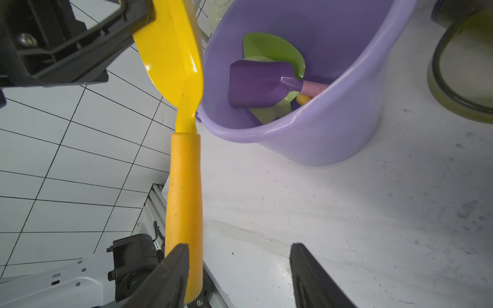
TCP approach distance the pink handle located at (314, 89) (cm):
18.7
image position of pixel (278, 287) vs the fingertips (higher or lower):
lower
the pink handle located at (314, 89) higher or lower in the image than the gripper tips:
higher
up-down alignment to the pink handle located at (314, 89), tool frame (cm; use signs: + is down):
-5.7
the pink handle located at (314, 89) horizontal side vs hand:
right
